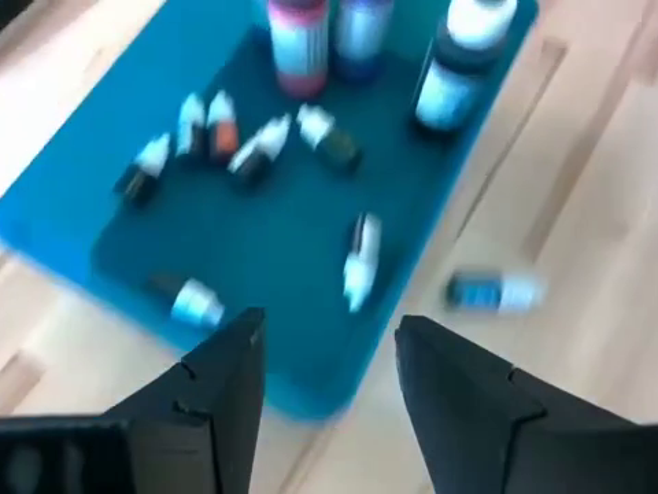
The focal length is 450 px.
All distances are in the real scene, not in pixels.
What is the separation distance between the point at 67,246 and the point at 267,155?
13.1 centimetres

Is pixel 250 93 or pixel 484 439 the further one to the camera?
pixel 250 93

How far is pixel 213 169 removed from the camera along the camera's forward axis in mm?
288

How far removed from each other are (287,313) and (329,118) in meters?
0.137

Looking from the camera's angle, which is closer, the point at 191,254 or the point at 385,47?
the point at 191,254

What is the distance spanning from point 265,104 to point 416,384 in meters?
0.257

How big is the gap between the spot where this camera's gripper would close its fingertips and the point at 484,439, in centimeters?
4.8

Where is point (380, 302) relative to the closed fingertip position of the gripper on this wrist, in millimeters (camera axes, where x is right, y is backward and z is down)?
(27, -148, 12)

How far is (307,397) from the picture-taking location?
240mm

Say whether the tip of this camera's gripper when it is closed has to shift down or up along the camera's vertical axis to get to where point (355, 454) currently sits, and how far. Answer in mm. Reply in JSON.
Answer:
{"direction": "down", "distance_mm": 89}

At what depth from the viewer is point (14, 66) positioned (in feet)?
1.028

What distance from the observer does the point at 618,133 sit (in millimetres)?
309

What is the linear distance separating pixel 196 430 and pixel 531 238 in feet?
0.888

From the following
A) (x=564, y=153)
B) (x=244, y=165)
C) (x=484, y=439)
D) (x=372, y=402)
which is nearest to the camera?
(x=484, y=439)

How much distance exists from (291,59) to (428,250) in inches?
5.66

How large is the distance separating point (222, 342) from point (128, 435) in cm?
4.9

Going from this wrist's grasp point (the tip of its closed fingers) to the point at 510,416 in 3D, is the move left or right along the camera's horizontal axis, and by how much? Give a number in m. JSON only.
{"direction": "right", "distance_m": 0.024}

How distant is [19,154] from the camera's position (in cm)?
28.8

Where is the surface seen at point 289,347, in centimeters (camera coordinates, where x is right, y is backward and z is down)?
(-2.3, -25.0, 5.7)

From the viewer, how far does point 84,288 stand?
19.4 cm

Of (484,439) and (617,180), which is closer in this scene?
(484,439)

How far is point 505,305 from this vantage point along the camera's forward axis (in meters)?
0.260

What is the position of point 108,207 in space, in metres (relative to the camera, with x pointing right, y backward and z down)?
(-0.139, -0.269, -0.025)

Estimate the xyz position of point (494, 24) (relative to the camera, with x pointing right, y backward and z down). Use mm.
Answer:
(75, -209, -102)

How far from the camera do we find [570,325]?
0.858ft

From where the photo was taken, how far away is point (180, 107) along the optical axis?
0.961 ft

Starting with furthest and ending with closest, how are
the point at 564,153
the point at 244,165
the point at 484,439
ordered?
the point at 564,153
the point at 244,165
the point at 484,439
